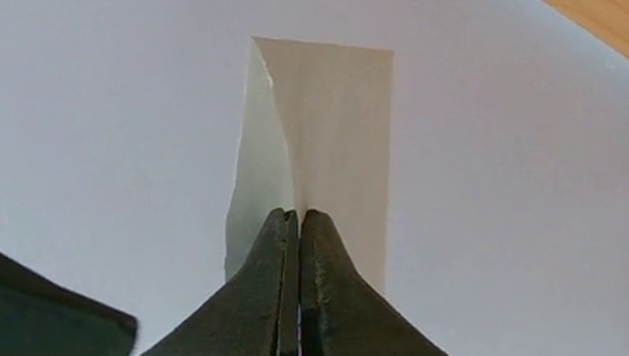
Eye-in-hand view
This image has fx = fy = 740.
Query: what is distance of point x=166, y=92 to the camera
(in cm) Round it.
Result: Approximately 74 cm.
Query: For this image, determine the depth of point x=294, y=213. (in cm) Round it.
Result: Approximately 14 cm.
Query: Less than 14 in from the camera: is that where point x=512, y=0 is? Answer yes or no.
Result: No.
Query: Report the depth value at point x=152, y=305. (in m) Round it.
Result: Approximately 0.70 m.
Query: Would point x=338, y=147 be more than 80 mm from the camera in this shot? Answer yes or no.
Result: Yes.
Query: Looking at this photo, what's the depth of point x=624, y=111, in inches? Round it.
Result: Approximately 26 in.
